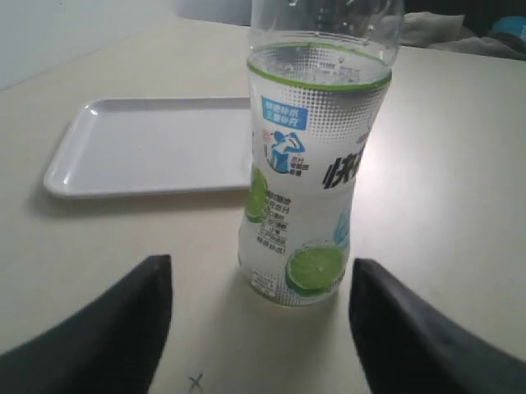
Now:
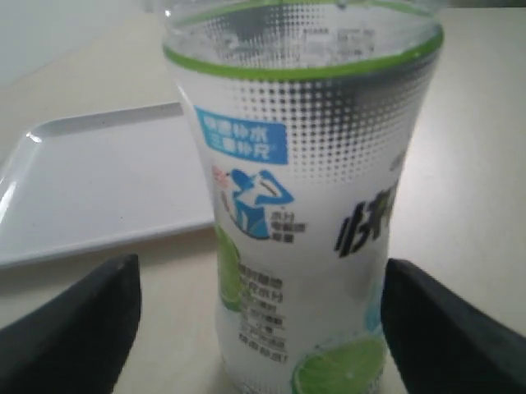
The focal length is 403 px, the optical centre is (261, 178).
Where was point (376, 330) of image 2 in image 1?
[339, 244]
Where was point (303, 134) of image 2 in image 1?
[315, 115]
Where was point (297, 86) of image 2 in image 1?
[316, 92]
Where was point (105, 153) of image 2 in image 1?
[149, 129]
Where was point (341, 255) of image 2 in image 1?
[325, 187]
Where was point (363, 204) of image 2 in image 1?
[340, 159]
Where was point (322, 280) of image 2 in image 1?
[313, 201]
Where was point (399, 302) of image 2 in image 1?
on the gripper
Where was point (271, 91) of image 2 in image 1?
[304, 93]
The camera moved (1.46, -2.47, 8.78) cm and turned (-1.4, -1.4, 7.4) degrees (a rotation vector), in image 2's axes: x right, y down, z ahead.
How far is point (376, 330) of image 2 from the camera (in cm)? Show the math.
In image 1: (339, 244)
Lens distortion: small
Without the rotation = (339, 244) rotated by (1.4, 1.4, -7.4) degrees = (356, 223)
Parallax in y = 223 − 330 = -107 px
Pixels from centre = 223 − 178 = 45 px
Depth = (focal length × move down − pixels from centre × move ahead) / parallax = (403 × (-2.47) − 45 × 8.78) / (-107) = (-995.41 − 395.1) / (-107) = -1390.51 / (-107) = 13.0 cm
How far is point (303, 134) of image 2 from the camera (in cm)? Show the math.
In image 1: (315, 115)
Lens distortion: small
Without the rotation = (315, 115) rotated by (1.4, 1.4, -7.4) degrees = (316, 98)
Parallax in y = 98 − 134 = -36 px
Pixels from centre = 98 − 178 = -80 px
Depth = (focal length × move down − pixels from centre × move ahead) / parallax = (403 × (-2.47) − (-80) × 8.78) / (-36) = (-995.41 − (-702.4)) / (-36) = -293.01 / (-36) = 8.1 cm
